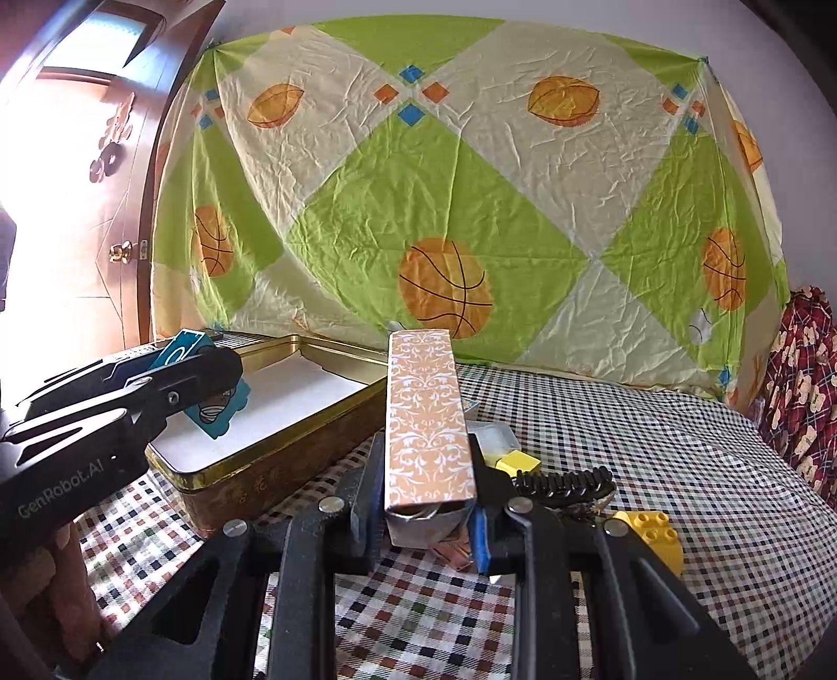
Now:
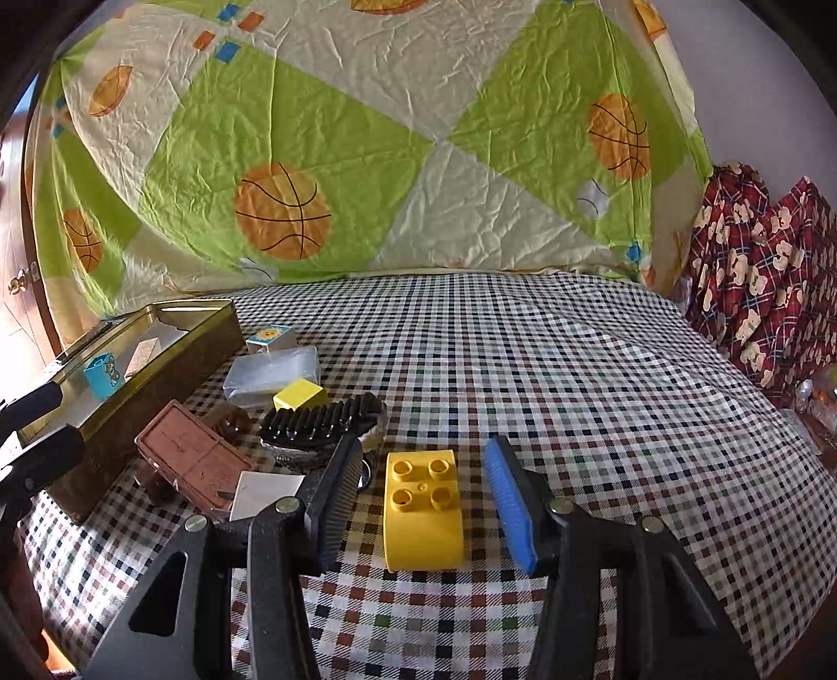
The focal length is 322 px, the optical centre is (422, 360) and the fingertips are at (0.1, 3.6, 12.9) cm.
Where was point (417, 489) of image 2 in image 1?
[653, 531]
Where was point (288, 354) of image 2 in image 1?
[480, 426]
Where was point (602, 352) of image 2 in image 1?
[707, 459]
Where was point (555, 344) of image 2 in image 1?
[675, 450]
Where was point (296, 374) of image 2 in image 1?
[501, 445]
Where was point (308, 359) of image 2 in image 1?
[507, 435]
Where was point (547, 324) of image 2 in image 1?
[666, 434]
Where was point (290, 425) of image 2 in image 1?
[529, 485]
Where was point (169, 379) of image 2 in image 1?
[354, 420]
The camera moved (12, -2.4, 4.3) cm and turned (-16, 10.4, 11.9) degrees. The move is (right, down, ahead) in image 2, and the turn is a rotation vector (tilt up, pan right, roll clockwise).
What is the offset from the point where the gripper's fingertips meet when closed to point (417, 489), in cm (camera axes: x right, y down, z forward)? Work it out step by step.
Match in image 1: (653, 531)
Lens distortion: too large to triangulate
Depth ≈ 12.5 cm
Right of the camera ≈ -0.2 cm
Down from the camera ≈ 5.3 cm
Offset = (right, down, depth) − fingertips = (-0.2, 5.3, 12.5) − (0.1, 3.6, 12.9) = (-0.3, 1.7, -0.4) cm
Between the fingers? maybe
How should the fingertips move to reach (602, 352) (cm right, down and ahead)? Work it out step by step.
Match in image 1: (707, 459)
Lens distortion: too large to triangulate
Depth ≈ 29.0 cm
Right of the camera ≈ 18.2 cm
Down from the camera ≈ -0.7 cm
Offset = (right, down, depth) − fingertips = (18.2, -0.7, 29.0) − (0.1, 3.6, 12.9) = (18.1, -4.3, 16.1) cm
Between the fingers? no
